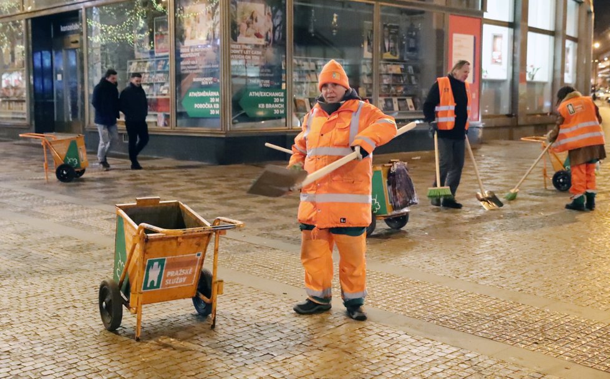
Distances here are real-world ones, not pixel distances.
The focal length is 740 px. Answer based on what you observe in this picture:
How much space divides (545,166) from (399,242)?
205 inches

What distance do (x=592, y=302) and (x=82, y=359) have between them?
3.59m

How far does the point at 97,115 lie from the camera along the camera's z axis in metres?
13.7

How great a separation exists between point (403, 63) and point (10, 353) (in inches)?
589

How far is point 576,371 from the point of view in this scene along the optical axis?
4059mm

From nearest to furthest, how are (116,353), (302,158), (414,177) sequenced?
(116,353), (302,158), (414,177)

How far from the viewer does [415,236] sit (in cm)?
788

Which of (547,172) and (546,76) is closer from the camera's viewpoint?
(547,172)

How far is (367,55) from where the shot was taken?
17.2 meters

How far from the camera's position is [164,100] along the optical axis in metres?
15.9

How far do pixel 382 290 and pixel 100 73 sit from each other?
1392 cm

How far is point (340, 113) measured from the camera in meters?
5.04

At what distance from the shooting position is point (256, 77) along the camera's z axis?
14977mm

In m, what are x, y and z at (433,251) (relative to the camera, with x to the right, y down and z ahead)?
(1.23, 0.60, 7.11)

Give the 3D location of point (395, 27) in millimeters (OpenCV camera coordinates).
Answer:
(2188, -3918, 17797)

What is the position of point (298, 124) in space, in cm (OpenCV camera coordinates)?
(-14, -138, 1577)

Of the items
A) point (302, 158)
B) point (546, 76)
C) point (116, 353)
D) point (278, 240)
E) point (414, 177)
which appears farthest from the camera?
point (546, 76)

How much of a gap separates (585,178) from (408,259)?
3.83 m

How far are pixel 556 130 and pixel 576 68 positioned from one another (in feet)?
69.3

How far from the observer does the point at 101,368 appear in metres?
4.08

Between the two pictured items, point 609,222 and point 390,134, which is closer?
point 390,134

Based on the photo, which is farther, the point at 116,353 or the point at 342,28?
the point at 342,28

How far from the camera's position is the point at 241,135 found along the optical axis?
48.8 feet
